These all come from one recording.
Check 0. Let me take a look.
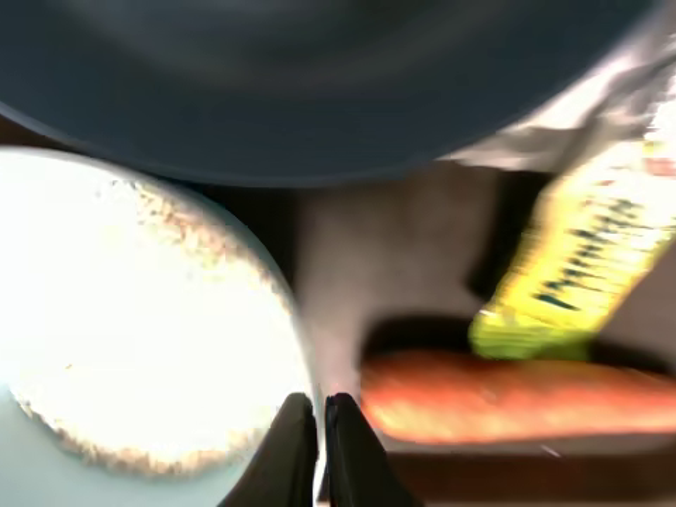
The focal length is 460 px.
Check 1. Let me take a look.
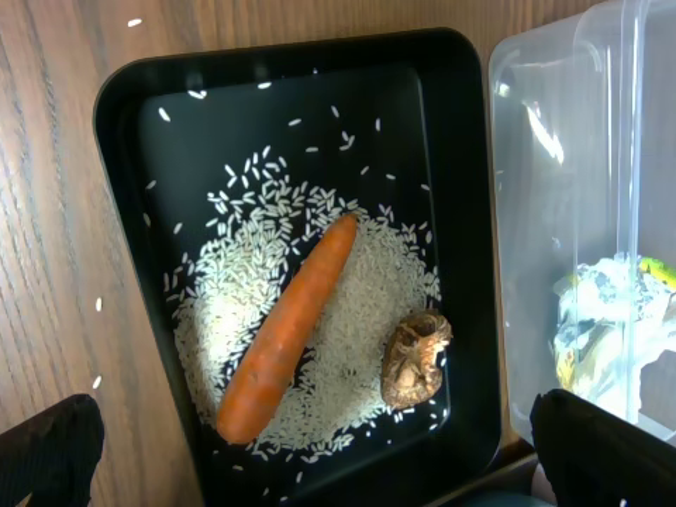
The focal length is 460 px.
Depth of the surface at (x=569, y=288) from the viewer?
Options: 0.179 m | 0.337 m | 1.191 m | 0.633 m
0.337 m
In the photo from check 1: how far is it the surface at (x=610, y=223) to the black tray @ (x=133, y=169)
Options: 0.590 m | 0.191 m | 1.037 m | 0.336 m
0.336 m
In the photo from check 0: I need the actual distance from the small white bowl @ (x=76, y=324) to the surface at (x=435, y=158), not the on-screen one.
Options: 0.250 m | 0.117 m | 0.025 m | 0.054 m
0.117 m
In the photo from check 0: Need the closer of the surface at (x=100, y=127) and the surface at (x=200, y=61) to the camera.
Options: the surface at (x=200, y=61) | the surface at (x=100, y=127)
the surface at (x=100, y=127)
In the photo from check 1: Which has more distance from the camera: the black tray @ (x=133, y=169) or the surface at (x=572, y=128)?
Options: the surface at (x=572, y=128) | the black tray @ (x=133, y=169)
the surface at (x=572, y=128)
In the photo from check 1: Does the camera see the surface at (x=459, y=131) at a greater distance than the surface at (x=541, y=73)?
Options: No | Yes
No
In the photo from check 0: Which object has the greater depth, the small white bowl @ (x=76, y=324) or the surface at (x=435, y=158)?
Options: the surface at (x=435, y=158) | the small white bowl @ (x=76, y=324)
the small white bowl @ (x=76, y=324)
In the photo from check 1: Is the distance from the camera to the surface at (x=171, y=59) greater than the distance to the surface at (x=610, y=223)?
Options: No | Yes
No
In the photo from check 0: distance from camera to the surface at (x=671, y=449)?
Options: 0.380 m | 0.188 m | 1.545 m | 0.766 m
0.188 m
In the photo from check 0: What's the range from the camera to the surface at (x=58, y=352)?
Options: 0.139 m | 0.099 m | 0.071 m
0.139 m
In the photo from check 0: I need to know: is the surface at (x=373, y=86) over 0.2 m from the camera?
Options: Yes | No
No
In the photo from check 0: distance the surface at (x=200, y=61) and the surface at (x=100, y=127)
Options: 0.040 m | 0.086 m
0.040 m
